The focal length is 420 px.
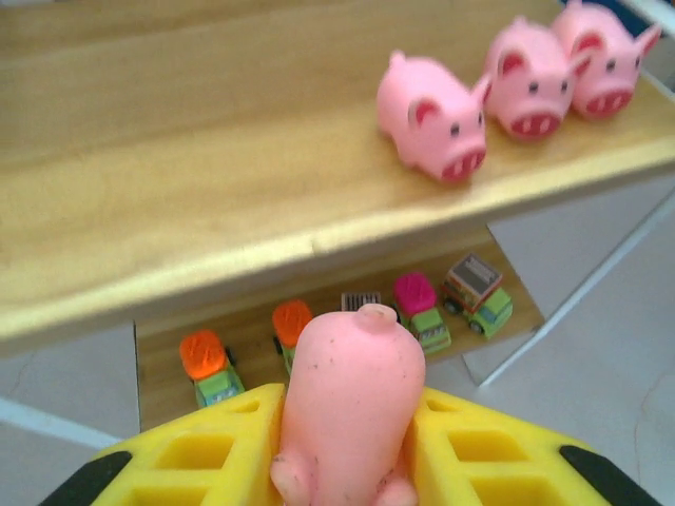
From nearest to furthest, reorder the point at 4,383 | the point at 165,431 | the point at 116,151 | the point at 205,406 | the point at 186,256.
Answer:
the point at 165,431
the point at 186,256
the point at 116,151
the point at 205,406
the point at 4,383

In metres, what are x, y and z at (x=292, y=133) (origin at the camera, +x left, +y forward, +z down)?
(0.018, 0.161, -0.046)

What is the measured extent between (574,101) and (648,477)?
410 mm

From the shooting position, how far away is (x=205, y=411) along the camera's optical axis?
7.8 cm

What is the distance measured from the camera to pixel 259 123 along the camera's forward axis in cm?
16.4

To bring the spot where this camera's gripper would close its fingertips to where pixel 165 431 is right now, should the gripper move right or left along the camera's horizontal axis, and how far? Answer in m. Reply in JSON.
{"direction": "left", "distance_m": 0.031}

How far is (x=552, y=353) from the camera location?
1.498 ft

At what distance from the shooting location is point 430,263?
329mm

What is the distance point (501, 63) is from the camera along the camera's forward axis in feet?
0.483

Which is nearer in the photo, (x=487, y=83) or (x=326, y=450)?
(x=326, y=450)

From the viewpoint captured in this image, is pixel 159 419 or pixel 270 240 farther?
pixel 159 419

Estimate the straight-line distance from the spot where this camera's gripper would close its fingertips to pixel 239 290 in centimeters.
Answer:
5.8

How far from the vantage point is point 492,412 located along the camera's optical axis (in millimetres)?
76

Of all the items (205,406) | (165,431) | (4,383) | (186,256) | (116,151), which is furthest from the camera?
(4,383)

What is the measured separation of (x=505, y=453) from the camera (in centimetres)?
7.0

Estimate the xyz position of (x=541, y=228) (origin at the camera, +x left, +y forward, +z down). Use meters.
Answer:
(-0.271, 0.550, -0.032)

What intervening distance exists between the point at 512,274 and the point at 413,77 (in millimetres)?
228

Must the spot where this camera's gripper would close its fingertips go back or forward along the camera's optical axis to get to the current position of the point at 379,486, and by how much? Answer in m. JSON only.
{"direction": "back", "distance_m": 0.018}

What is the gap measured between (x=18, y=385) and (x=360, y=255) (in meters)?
0.476

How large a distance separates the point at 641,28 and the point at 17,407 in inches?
11.13

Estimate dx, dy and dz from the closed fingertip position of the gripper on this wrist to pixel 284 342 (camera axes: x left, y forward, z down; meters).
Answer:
(0.036, 0.170, 0.022)

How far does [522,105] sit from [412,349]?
0.361 ft

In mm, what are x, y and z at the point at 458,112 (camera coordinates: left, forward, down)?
(-38, 130, -44)

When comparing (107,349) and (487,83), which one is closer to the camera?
(487,83)

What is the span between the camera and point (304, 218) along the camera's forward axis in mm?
138

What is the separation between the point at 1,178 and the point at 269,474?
0.493ft

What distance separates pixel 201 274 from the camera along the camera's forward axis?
12.7 centimetres
